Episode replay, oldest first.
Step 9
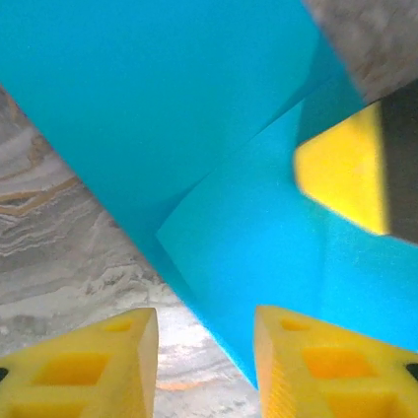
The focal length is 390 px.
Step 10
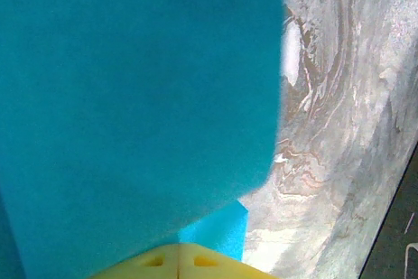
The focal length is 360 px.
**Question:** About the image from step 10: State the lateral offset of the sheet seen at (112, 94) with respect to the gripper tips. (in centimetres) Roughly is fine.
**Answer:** 1 cm left

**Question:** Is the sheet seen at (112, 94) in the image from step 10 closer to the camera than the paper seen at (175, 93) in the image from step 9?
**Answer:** Yes

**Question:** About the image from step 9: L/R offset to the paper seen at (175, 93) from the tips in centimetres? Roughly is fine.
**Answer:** 1 cm left

